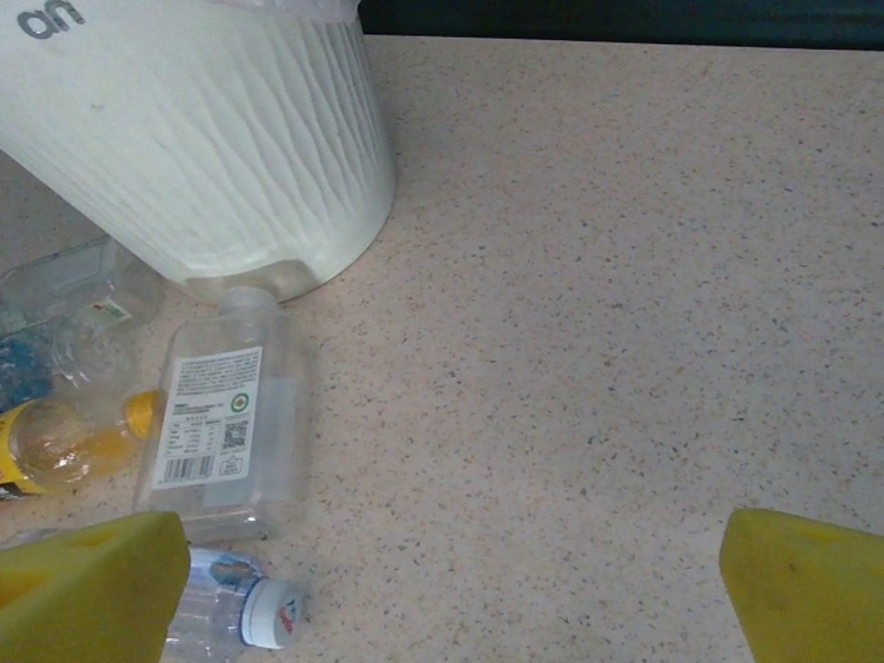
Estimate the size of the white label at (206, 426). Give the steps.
Actual size ≈ 8.0 cm
Endpoints: (200, 483), (214, 356)
Size in pixels = sqrt((214 - 200)^2 + (483 - 356)^2) = 128 px
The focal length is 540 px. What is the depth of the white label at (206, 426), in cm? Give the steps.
Distance = focal length * actual size / size in pixels = 540 * 8.0 / 128 = 33.8 cm
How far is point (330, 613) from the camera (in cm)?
30.4
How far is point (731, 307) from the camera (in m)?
0.350
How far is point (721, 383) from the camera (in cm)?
32.7
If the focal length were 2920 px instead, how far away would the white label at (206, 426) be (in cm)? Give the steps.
Distance = focal length * actual size / size in pixels = 2920 * 8.0 / 128 = 182.5 cm
